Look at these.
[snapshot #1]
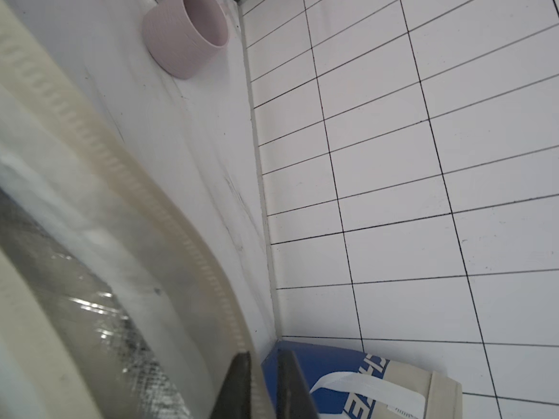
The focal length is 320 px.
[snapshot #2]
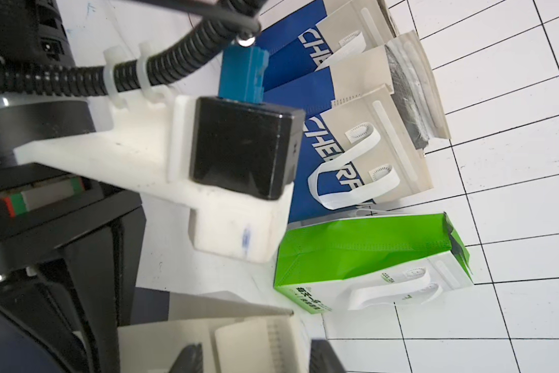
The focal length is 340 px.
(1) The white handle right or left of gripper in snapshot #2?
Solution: right
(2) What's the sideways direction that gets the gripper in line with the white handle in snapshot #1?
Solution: right
